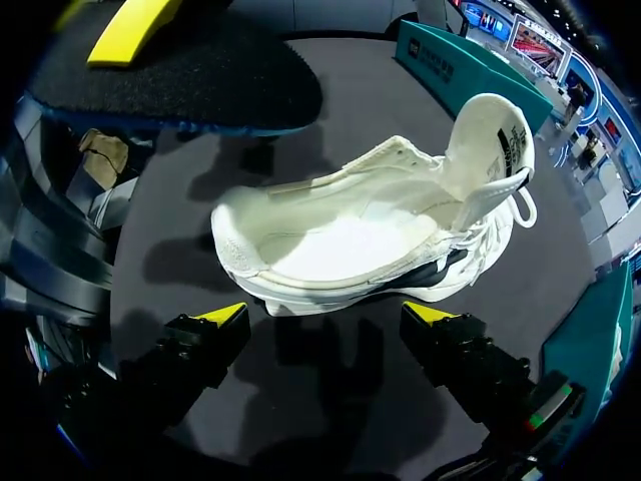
The range from the camera to the surface at 449,133 is 298 mm.
From the lens, the surface at 414,377 is about 155 mm away.
Between the surface at 400,339 and the surface at 232,175, the one more in the foreground is the surface at 400,339.
The distance from the camera to the surface at 391,277 is 108 mm.
